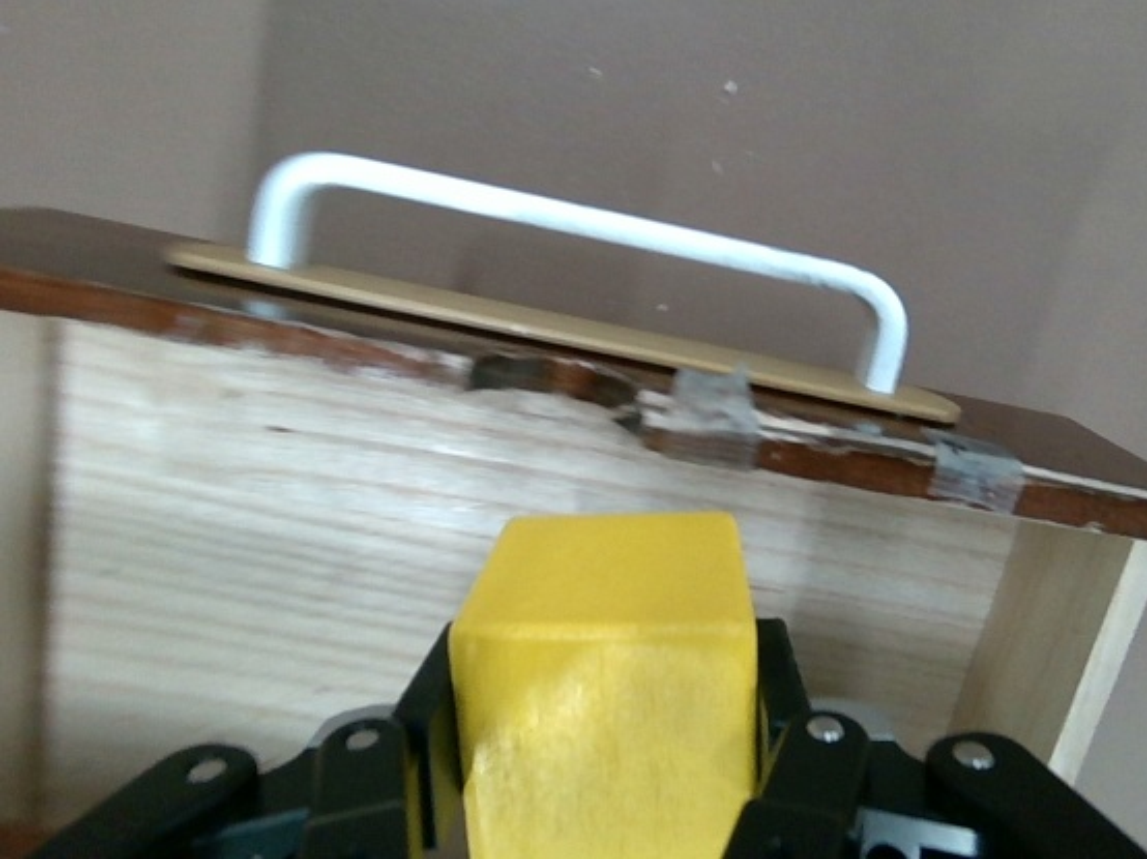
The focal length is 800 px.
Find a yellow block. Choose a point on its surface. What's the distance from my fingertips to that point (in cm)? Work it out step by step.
Where the fingertips would meet: at (614, 657), depth ≈ 16.4 cm
Yellow block: at (605, 653), depth ≈ 12.6 cm
Ahead = object depth - fingertip depth = 12.6 - 16.4 = -3.8 cm
Right of the fingertips ≈ 0.1 cm
Down from the fingertips ≈ -1.4 cm
Straight-line distance = √(ahead² + right² + down²) = √((-3.8)² + 0.1² + (-1.4)²) = 4.1 cm
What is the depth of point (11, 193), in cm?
33.2
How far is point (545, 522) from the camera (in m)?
0.167
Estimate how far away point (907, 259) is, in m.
0.355
